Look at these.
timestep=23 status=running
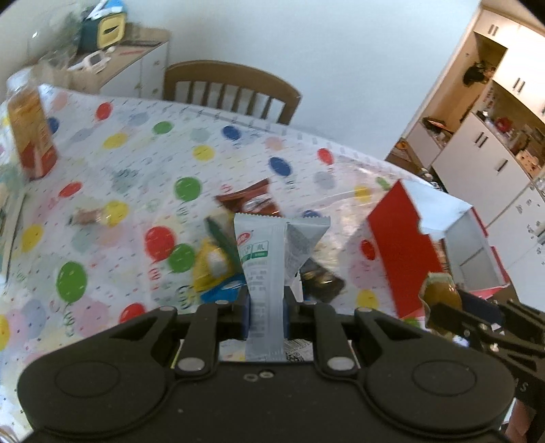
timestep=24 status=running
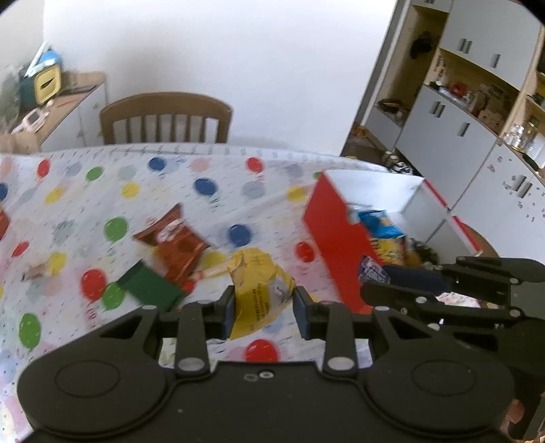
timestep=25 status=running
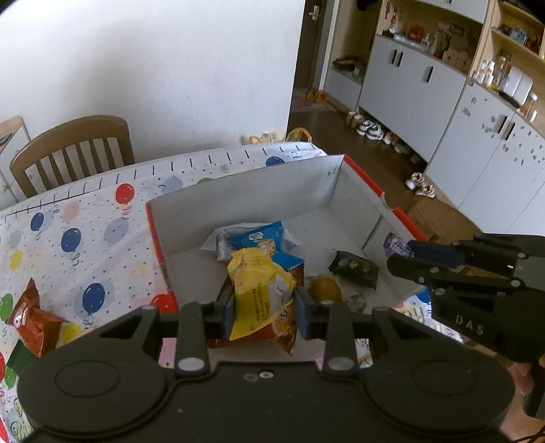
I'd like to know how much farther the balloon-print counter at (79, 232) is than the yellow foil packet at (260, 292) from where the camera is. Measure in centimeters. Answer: About 20.0 cm.
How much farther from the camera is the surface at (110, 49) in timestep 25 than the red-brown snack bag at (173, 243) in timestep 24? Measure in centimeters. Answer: 30.9 cm.
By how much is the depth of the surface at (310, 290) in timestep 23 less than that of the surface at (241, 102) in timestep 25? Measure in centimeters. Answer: 73.7 cm.
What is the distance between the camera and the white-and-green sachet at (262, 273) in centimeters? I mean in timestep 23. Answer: About 13.4 cm.
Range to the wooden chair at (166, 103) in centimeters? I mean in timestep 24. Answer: About 67.8 cm.
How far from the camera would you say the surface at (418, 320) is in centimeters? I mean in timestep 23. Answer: About 33.4 cm.
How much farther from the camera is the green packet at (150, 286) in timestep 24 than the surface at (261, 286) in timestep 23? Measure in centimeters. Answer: 16.0 cm.
